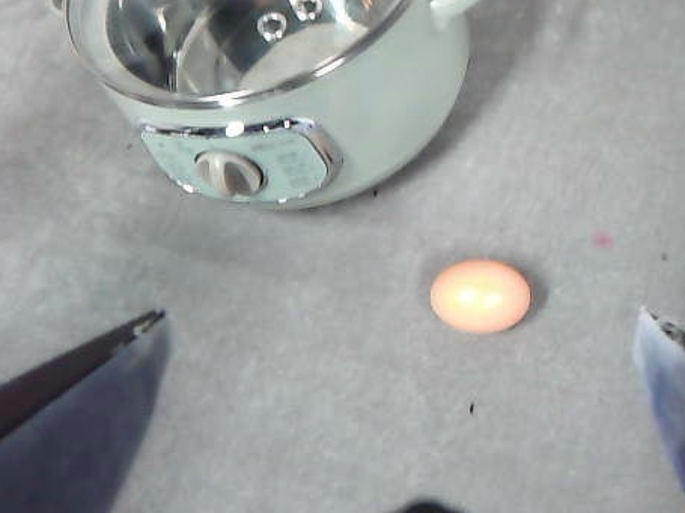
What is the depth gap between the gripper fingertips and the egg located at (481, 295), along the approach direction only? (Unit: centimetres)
23.5
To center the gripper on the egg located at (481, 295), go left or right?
right
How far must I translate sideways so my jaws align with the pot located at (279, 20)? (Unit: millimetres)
103 left
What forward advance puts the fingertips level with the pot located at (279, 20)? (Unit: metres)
0.414
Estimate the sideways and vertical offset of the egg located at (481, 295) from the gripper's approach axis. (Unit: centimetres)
3.5 right and 11.9 down
